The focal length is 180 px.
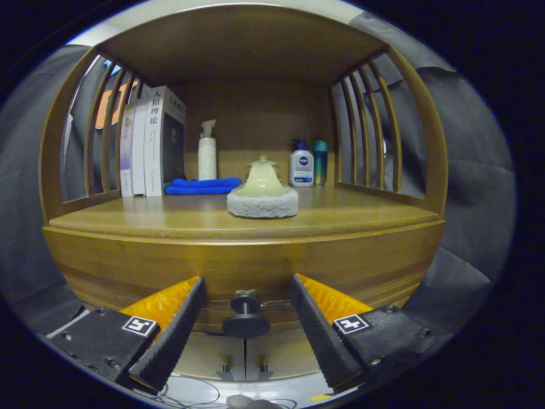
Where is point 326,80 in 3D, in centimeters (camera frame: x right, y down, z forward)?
(17.3, -40.7, 38.8)

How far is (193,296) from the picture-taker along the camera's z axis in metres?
0.101

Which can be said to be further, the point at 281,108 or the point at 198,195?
the point at 281,108

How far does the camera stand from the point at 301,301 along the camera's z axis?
10.9cm

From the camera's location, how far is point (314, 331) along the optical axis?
0.076 metres

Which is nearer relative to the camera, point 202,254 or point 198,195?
point 202,254

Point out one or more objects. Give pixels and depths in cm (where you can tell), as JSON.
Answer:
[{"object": "pale lidded pot", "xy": [263, 179], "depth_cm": 18.0}, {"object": "wooden cabinet", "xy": [242, 261], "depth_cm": 13.0}, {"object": "lotion bottle", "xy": [301, 163], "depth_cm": 43.3}, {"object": "folded blue cloth", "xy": [202, 186], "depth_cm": 31.1}, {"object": "knobbed drawer", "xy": [245, 309]}, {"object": "pump bottle", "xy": [207, 150], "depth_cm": 39.1}]

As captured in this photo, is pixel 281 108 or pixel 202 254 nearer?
pixel 202 254

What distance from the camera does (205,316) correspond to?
136mm

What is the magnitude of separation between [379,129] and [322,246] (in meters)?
0.302

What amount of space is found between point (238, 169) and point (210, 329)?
0.402 metres

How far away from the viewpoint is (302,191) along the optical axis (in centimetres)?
37.0

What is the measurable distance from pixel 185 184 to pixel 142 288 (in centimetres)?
23.5

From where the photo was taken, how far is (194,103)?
0.391m

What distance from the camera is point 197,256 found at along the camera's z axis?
4.88 inches

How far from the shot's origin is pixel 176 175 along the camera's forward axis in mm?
370

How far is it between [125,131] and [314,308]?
0.428 meters

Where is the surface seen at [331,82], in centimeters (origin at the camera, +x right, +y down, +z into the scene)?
(19.1, -40.8, 39.4)
